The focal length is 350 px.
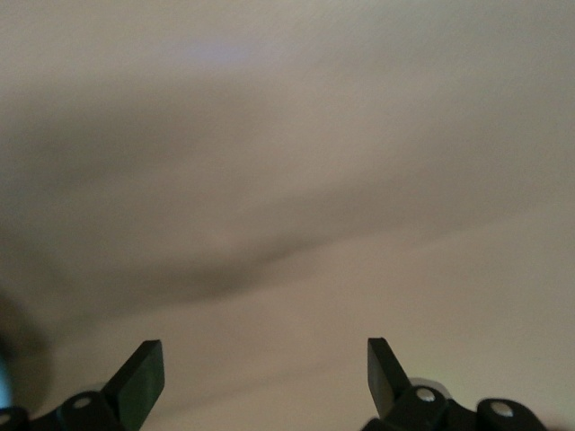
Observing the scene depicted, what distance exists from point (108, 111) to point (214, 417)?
25.7 cm

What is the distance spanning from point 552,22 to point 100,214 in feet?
0.934

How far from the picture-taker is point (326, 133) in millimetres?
204

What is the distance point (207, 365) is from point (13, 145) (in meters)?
0.192

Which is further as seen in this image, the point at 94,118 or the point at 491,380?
the point at 491,380

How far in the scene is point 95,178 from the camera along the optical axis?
7.48 inches

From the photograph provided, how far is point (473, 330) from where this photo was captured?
308mm

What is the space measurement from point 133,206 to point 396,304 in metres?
0.205

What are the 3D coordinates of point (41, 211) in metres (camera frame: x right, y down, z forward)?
(-0.139, -0.003, 0.193)

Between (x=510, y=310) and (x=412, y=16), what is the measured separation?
26.0 centimetres

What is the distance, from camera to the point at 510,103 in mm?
218

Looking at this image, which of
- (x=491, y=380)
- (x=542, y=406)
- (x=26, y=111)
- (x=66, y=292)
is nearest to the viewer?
(x=26, y=111)

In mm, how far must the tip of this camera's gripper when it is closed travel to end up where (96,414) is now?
80

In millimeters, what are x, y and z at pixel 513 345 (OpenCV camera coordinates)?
(213, 122, 328)

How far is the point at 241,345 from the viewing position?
10.37 inches

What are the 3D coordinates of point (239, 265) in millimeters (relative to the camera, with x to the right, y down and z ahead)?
(-34, 32, 232)

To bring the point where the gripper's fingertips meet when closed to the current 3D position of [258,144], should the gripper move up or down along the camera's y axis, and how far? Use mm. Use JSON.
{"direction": "up", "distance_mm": 101}

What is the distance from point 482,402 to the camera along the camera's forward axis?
99mm

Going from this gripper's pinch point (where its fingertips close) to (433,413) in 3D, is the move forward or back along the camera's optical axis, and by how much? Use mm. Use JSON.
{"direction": "back", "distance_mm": 68}

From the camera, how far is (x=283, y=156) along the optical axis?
0.672ft

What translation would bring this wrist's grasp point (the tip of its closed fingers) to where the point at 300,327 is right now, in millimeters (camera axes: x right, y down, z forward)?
(19, 25, 101)

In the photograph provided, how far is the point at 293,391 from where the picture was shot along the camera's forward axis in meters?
0.294

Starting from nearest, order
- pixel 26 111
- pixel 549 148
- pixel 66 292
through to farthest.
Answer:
pixel 26 111, pixel 66 292, pixel 549 148

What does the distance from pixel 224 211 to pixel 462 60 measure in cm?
16.6

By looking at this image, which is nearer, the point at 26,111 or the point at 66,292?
the point at 26,111

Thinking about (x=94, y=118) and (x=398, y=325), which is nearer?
(x=94, y=118)

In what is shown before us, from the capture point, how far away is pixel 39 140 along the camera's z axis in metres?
0.177
